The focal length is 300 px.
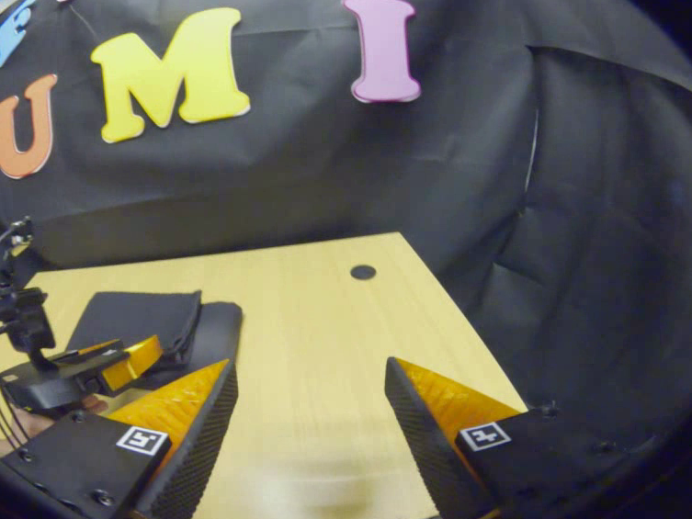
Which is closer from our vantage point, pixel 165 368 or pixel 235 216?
pixel 165 368

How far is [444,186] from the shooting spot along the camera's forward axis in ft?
2.32

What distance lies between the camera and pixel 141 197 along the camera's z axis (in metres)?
0.54

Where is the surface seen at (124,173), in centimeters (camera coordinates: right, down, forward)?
(-49.1, -21.8, 49.4)

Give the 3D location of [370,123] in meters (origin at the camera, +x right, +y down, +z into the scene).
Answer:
(0.061, -0.328, 0.568)

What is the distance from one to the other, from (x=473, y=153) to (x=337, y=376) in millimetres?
647

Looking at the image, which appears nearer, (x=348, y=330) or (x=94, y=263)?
(x=348, y=330)

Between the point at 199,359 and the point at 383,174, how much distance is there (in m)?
0.58

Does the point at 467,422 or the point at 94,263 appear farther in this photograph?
the point at 94,263

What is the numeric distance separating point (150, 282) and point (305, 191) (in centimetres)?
43.7

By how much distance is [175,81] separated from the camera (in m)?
0.41

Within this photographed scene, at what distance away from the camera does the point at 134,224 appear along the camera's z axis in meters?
0.57

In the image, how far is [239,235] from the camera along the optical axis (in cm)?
67.4

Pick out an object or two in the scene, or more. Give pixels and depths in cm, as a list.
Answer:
- table (325,349): 44.5 cm

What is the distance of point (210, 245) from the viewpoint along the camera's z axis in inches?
26.42

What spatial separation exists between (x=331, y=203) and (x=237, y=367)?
1.495 ft

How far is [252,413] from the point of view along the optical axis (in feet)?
1.11

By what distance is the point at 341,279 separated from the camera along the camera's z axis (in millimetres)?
597
